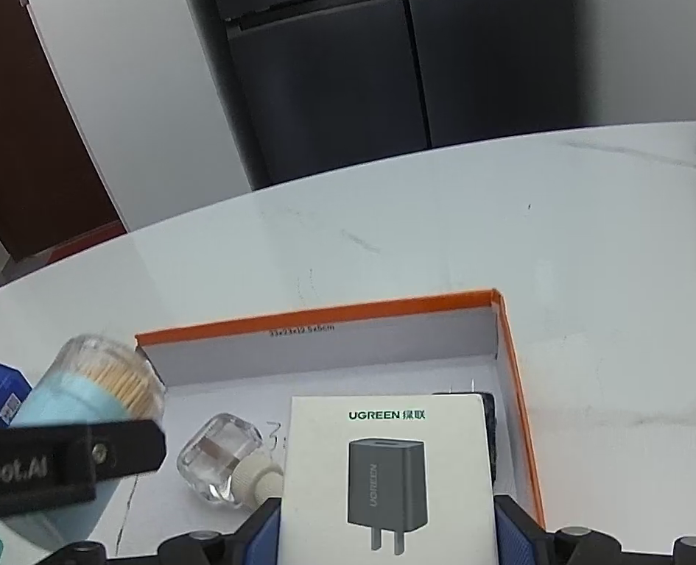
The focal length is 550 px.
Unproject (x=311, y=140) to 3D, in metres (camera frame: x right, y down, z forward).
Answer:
(-0.092, -0.351, 1.320)

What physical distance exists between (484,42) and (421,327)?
110.4cm

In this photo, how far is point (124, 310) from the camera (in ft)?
1.50

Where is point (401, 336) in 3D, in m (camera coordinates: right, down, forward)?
(0.031, 0.031, 0.317)

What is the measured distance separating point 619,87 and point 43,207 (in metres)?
2.26

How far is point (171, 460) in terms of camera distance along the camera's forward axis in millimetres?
310

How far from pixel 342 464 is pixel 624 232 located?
0.35 metres

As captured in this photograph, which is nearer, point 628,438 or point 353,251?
point 628,438

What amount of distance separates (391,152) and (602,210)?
980mm

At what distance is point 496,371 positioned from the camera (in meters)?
0.31

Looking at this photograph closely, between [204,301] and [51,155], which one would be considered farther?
[51,155]

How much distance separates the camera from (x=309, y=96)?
1.25 meters

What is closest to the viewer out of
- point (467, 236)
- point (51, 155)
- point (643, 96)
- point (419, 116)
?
point (467, 236)

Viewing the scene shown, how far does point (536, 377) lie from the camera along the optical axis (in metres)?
0.30

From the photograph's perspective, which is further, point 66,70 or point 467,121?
point 467,121

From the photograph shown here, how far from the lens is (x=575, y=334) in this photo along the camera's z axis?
12.69 inches

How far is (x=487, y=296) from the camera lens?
11.65 inches

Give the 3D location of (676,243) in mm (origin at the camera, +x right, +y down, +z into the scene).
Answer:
(251, -40, 372)

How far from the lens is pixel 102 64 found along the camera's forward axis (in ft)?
3.60

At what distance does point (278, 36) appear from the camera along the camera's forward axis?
45.33 inches

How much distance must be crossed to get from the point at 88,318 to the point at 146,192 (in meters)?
0.92

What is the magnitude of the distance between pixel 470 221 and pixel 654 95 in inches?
34.48

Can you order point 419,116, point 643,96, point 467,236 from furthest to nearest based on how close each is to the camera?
point 419,116 → point 643,96 → point 467,236
